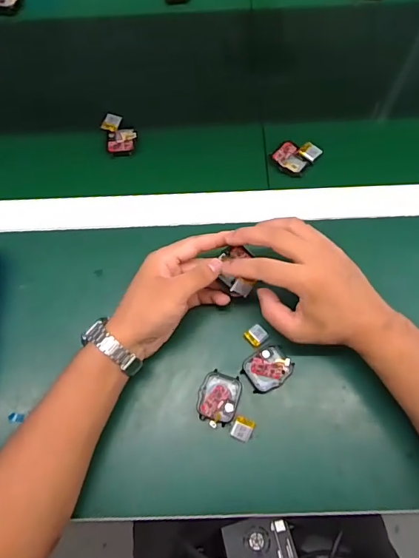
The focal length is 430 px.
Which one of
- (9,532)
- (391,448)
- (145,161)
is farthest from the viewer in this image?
(145,161)

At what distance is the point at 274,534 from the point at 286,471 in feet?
0.401

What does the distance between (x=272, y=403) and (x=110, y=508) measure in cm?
17.5

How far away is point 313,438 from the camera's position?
1.347 feet

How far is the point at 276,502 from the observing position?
394 millimetres

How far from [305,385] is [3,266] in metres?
0.341

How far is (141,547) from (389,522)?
685 mm

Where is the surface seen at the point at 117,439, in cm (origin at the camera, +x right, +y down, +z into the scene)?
(-8.7, 15.3, 40.7)

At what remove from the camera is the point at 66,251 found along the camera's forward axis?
0.474m

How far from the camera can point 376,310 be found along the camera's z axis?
377 mm

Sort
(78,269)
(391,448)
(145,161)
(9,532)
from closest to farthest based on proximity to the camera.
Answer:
(9,532), (391,448), (78,269), (145,161)

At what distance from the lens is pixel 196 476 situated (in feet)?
1.313

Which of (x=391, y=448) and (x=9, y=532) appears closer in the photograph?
(x=9, y=532)

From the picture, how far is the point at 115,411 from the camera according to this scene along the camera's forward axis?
1.371ft

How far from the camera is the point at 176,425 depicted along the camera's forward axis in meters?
0.416

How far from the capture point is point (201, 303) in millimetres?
448

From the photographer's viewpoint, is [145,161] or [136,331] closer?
[136,331]

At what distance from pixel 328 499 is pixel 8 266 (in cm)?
39.7

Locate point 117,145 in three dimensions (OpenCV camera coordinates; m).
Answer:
(-0.111, -0.160, 0.515)

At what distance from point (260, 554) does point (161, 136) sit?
0.693 metres

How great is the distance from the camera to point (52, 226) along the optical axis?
485 millimetres

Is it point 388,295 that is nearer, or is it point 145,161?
point 388,295

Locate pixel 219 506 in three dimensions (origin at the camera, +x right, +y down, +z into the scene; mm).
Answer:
(9, 207, 391)
